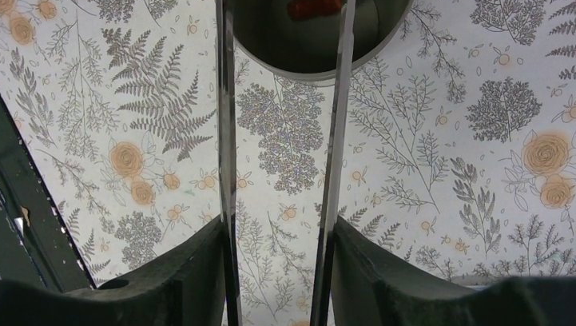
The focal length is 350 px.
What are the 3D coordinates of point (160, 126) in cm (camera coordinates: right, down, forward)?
(-13.8, -3.9, 37.0)

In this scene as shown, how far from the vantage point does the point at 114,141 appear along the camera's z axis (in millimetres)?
380

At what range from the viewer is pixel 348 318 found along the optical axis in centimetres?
10.1

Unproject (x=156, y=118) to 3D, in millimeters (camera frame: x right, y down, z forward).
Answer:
(-141, -47, 369)

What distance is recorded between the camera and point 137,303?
0.176ft

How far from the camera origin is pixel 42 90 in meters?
0.38

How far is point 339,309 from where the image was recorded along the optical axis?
0.380 feet

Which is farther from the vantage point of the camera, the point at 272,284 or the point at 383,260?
the point at 272,284

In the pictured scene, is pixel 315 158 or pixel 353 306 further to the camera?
pixel 315 158

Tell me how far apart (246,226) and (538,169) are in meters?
0.30

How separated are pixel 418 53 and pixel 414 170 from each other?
4.38 inches

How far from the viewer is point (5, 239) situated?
0.42 meters

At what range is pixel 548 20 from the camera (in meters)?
0.31

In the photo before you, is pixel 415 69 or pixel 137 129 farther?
pixel 137 129

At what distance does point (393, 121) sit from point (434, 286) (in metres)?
0.29

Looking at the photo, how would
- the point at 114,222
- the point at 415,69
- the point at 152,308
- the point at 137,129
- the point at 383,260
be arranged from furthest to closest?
the point at 114,222
the point at 137,129
the point at 415,69
the point at 383,260
the point at 152,308

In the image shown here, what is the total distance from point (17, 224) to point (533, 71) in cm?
58.7

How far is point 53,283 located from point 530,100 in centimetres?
57.5

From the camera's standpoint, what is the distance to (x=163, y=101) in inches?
14.35

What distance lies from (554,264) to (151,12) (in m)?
0.48

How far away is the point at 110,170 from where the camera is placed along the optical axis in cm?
38.8

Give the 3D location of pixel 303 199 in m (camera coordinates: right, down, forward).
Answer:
(0.017, 0.039, 0.366)

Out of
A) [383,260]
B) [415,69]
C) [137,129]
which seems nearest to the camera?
[383,260]
